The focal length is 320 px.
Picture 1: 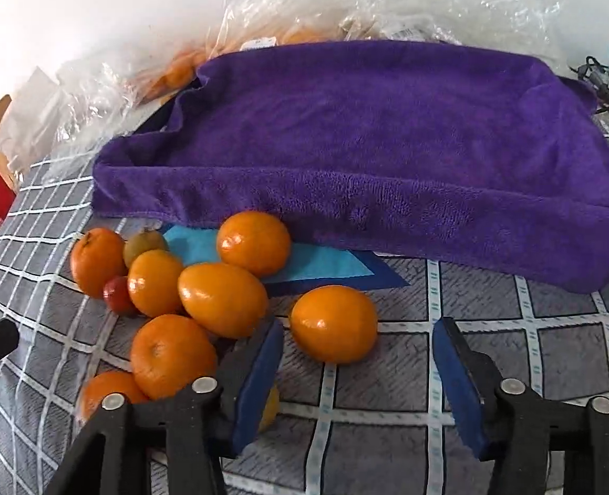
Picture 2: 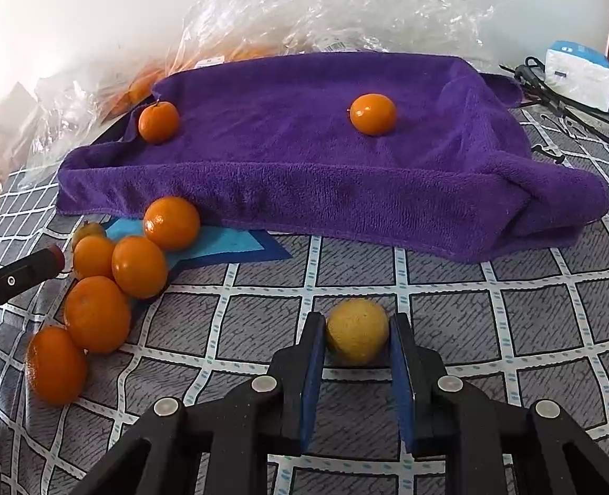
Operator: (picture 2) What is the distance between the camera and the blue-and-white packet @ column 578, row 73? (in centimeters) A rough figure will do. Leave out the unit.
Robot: 22
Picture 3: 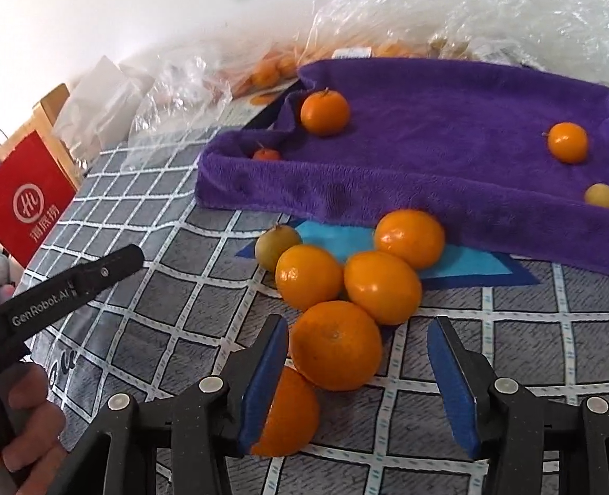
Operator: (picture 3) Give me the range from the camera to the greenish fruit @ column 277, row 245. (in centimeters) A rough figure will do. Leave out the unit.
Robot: 17
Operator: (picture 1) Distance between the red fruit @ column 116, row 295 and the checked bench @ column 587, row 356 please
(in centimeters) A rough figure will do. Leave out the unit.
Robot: 23
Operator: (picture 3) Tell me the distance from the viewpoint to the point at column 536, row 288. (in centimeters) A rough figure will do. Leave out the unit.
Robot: 14
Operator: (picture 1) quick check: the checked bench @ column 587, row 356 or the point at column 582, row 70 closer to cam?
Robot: checked bench @ column 587, row 356
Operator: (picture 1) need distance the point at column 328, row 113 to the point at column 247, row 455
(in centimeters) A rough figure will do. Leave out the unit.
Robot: 23
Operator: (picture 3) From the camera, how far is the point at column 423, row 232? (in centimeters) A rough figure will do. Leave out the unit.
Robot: 15
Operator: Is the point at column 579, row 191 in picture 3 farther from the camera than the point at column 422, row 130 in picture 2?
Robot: no
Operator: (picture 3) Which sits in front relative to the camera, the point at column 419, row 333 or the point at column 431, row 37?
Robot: point at column 419, row 333
